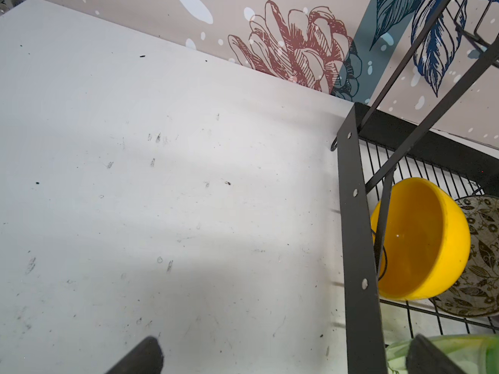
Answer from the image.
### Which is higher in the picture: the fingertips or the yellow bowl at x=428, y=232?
the yellow bowl at x=428, y=232

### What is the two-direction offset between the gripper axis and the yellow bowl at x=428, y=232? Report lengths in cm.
right by 14.3 cm, down by 4.7 cm

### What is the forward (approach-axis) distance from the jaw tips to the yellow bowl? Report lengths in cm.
14.2 cm

